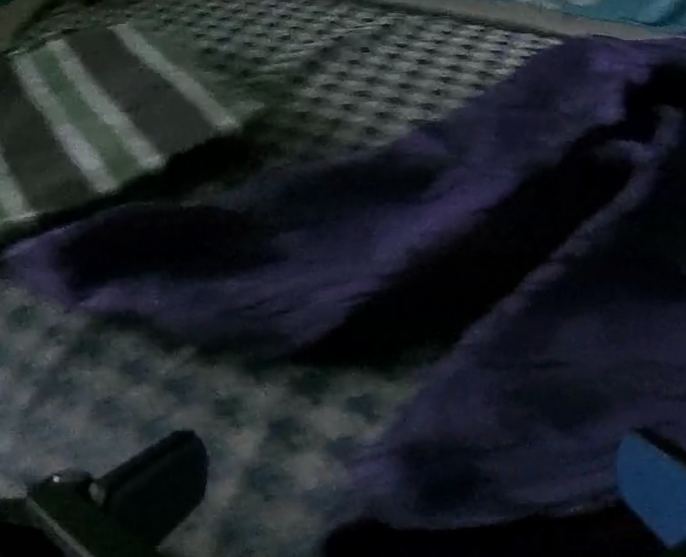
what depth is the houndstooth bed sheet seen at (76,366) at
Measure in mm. 254
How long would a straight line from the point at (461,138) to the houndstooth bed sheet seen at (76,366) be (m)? 0.237
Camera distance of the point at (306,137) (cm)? 38.7
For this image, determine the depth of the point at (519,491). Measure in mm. 196
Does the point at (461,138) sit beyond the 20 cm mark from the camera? Yes
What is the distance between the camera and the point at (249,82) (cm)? 44.0
